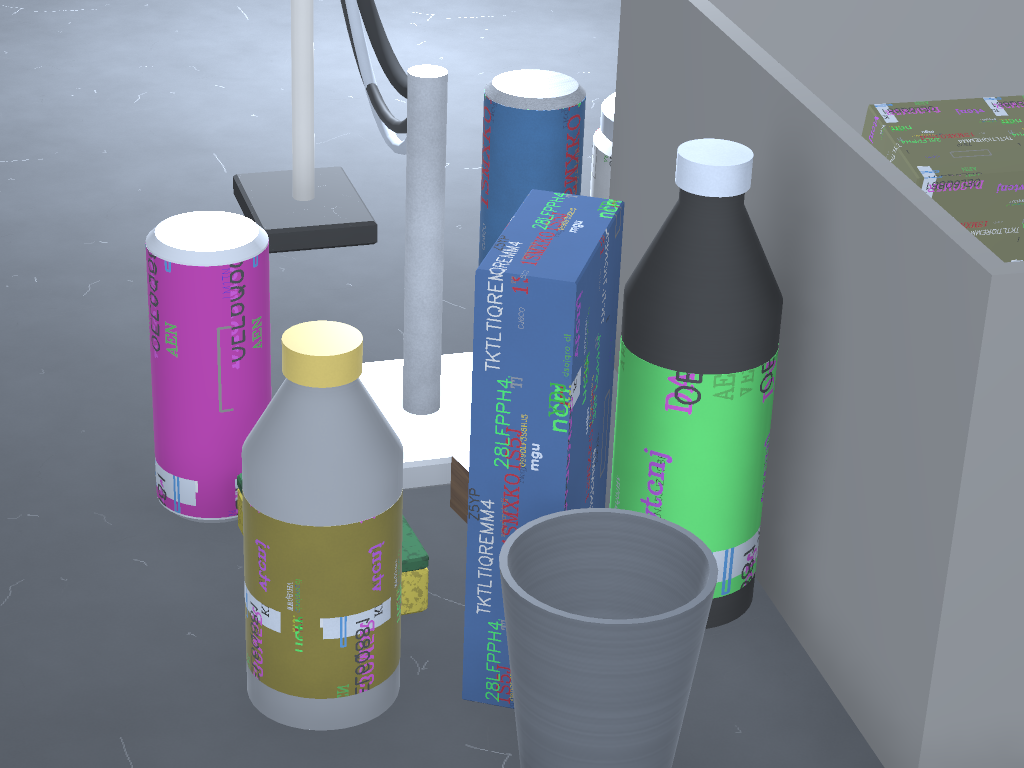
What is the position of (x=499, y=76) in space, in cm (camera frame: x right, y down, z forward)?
(-0.7, -16.1, 113.9)

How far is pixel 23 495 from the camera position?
1001 millimetres

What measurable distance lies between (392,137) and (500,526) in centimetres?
29.2

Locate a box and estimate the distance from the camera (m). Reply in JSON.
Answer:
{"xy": [536, 398], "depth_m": 0.801}

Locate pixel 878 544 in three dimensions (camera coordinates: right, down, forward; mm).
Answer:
(139, 61, 828)

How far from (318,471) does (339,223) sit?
1.565ft

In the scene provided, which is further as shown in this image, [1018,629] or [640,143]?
[640,143]

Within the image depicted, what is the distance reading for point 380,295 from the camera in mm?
1210

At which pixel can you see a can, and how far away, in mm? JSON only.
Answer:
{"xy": [206, 356], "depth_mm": 943}

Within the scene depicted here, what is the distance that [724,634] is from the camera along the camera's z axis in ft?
3.018

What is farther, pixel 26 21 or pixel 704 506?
pixel 26 21

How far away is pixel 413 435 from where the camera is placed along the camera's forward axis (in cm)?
103.5

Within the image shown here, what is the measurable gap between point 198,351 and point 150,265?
0.139 feet

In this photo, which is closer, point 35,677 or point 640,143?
point 35,677

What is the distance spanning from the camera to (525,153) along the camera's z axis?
112.1 cm

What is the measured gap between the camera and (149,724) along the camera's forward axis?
0.849m

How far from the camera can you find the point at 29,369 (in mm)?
1114

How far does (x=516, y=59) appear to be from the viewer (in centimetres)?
158.0

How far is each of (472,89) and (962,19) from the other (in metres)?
0.476
